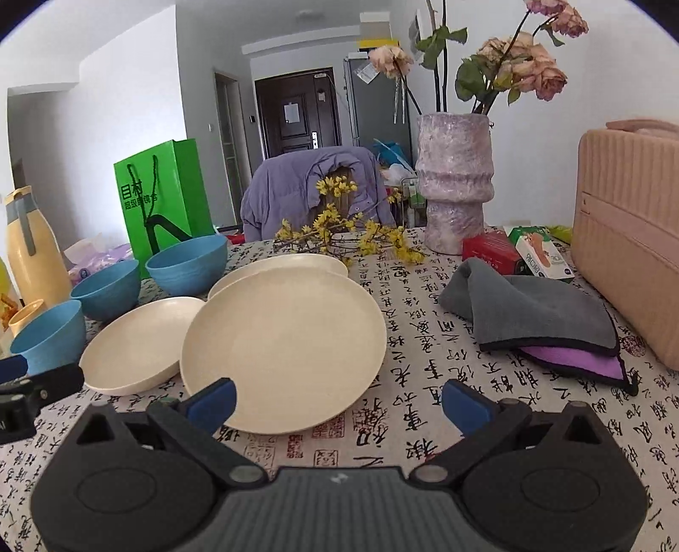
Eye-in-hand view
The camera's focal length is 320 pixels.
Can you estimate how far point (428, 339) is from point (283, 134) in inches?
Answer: 192.2 inches
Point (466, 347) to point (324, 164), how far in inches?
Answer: 39.5 inches
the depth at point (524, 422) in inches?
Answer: 2.8 inches
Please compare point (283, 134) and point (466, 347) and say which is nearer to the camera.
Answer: point (466, 347)
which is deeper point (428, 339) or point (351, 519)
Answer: point (428, 339)
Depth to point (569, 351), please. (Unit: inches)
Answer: 9.1 inches
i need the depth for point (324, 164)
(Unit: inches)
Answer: 43.4 inches
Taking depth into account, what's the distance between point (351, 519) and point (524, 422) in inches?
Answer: 2.2 inches
